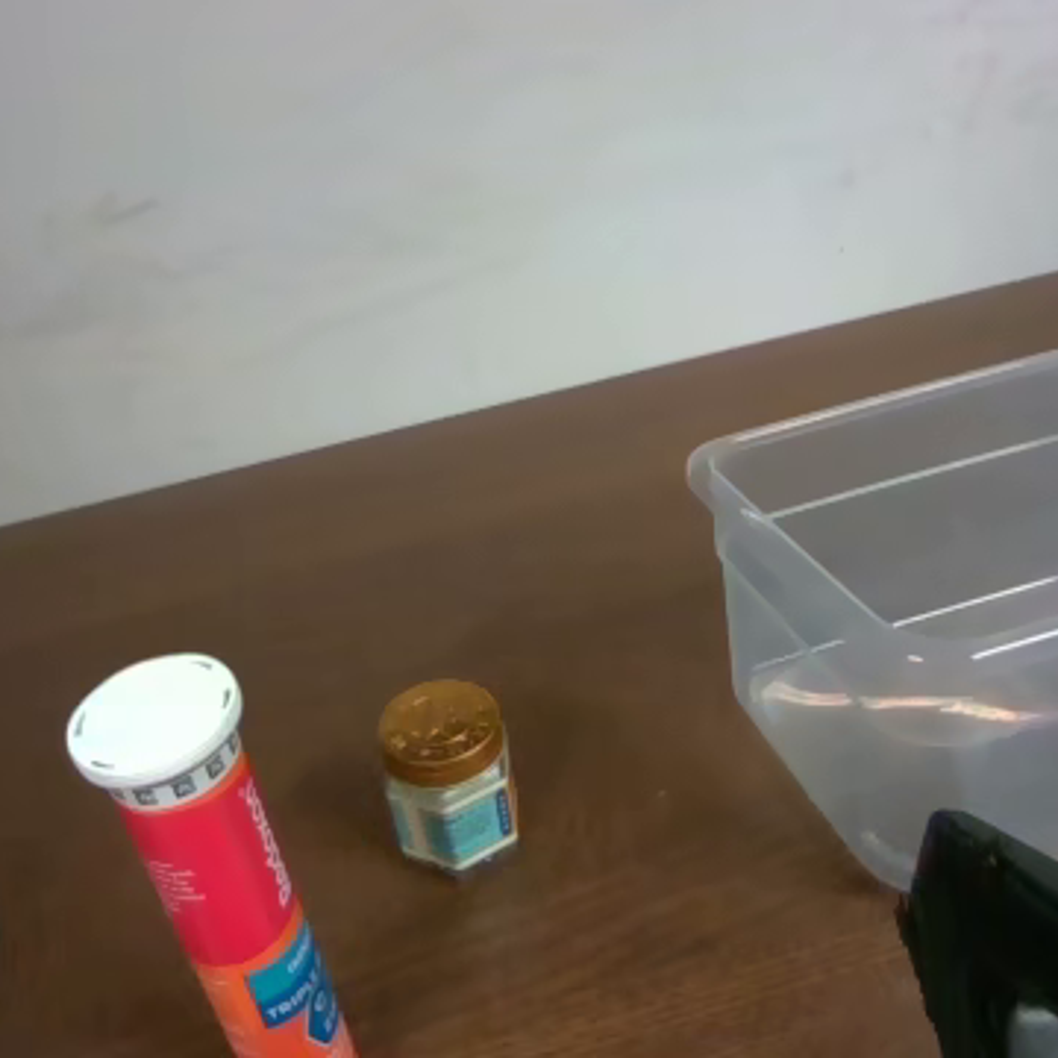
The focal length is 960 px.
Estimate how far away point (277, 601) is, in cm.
47.2
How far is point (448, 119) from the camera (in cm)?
55.5
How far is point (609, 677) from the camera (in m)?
0.381
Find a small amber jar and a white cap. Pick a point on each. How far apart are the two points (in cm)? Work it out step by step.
Small amber jar: pixel (439, 730), depth ≈ 29.2 cm
White cap: pixel (157, 715), depth ≈ 17.7 cm
Gap in the image plane ≈ 5.7 cm
Depth gap = 29.2 − 17.7 = 11.5 cm
Straight-line distance = √(gap in the image plane² + depth gap²) = √(5.7² + 11.5²) = 12.8 cm
